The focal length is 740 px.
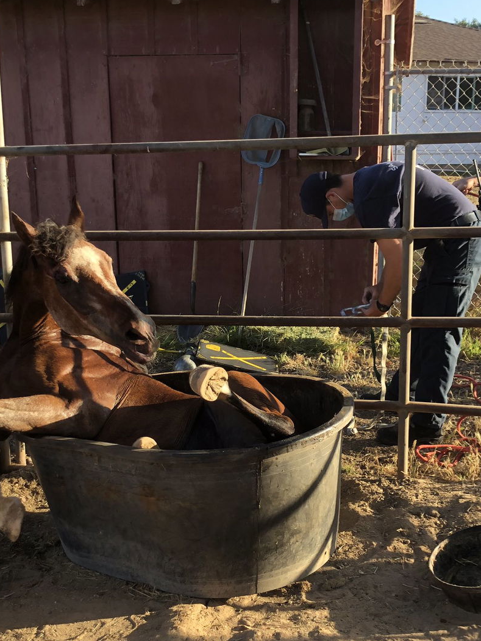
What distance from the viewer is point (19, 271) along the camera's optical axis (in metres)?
3.74

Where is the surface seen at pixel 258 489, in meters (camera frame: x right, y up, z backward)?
(0.07, -0.67, -2.87)

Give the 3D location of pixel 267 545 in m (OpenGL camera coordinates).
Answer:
(0.11, -0.93, -2.98)

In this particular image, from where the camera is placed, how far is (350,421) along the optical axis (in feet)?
11.1

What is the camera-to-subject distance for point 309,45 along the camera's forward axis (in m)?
8.87

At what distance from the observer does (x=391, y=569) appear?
127 inches

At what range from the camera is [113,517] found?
3.00 meters

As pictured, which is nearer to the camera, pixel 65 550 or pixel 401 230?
pixel 65 550

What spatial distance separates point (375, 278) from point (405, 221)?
183 inches

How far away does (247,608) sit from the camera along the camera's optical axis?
9.73 ft

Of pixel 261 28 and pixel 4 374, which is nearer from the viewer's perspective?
pixel 4 374

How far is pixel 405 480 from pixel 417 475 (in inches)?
4.7

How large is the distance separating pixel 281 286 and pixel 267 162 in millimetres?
1400

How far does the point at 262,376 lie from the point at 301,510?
3.06 feet

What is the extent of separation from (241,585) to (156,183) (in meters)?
6.45

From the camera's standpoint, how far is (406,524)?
357 centimetres

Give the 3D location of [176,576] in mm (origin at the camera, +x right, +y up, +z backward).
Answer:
(-266, -1063, -2980)

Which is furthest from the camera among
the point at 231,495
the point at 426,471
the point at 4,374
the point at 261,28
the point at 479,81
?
the point at 479,81

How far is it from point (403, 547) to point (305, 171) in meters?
5.69

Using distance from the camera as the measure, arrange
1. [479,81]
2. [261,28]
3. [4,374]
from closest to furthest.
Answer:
[4,374] < [261,28] < [479,81]

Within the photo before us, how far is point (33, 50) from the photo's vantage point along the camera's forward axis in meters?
8.79

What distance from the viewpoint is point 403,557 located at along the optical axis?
3.30 metres

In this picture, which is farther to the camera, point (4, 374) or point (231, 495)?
point (4, 374)
